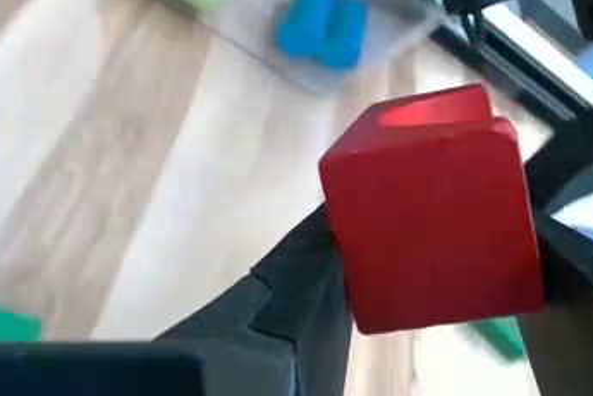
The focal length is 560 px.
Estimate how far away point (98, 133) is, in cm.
25.7
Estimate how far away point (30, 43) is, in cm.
25.7
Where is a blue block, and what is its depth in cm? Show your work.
Location: (299, 35)
Edges: (288, 10), (327, 25)
Size in pixels = √((327 - 288)² + (25 - 10)²) = 42 px
Real size ≈ 2.7 cm
Distance from the camera = focal length · real size / size in pixels = 560 · 2.7 / 42 = 36.0 cm
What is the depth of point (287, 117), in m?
0.34
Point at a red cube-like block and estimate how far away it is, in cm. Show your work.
Location: (423, 171)
Edges: (332, 230), (527, 193)
Size in pixels = √((527 - 332)² + (230 - 193)²) = 198 px
Real size ≈ 2.9 cm
Distance from the camera = focal length · real size / size in pixels = 560 · 2.9 / 198 = 8.2 cm
